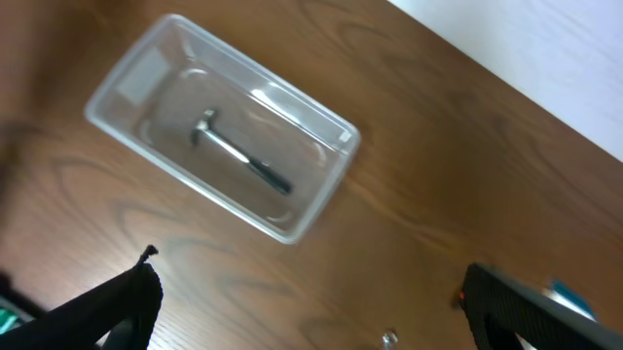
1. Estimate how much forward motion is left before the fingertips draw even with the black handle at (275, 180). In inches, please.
Approximately 15.1in
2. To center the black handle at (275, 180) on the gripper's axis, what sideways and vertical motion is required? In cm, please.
Left 5.5cm, down 14.9cm
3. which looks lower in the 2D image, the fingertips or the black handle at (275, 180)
The fingertips
